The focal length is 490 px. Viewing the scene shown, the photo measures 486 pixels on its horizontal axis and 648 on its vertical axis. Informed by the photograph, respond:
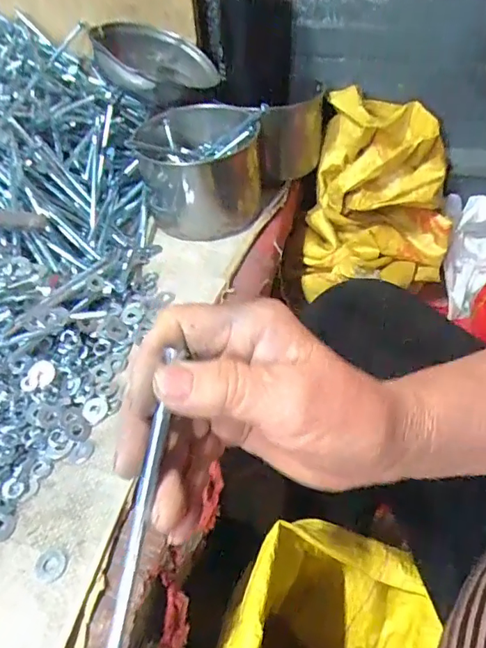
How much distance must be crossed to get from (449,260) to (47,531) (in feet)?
1.929

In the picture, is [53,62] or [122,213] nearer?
[122,213]

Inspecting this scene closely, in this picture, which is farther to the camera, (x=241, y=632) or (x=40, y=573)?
(x=241, y=632)

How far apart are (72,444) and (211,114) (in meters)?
0.379

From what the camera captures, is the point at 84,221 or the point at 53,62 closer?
the point at 84,221

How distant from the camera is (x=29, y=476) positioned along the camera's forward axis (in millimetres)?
346

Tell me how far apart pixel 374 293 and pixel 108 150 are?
13.04 inches

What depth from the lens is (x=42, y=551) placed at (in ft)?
1.010

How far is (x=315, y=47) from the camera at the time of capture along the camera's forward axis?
0.600 m

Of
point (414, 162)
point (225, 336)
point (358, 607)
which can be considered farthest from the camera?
point (414, 162)

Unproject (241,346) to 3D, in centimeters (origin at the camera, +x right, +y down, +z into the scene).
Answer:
(0.0, 1.0, 21.3)

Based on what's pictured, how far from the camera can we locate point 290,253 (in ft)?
2.028

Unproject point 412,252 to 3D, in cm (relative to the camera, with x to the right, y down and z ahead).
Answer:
(21.8, -9.2, 63.5)

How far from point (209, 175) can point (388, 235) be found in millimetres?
252

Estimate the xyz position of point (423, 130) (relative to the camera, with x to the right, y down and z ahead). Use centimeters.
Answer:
(21.7, -23.2, 59.2)

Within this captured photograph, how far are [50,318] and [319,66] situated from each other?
46.8 cm

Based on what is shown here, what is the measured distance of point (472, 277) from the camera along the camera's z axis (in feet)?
2.193

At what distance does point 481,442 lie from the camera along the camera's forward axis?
10.18 inches

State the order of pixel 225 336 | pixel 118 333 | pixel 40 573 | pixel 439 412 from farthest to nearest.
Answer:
pixel 118 333 > pixel 40 573 > pixel 439 412 > pixel 225 336

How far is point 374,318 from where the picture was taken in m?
0.493

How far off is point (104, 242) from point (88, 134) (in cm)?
13.0

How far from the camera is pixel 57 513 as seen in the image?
0.326 meters

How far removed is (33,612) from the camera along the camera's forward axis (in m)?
0.285
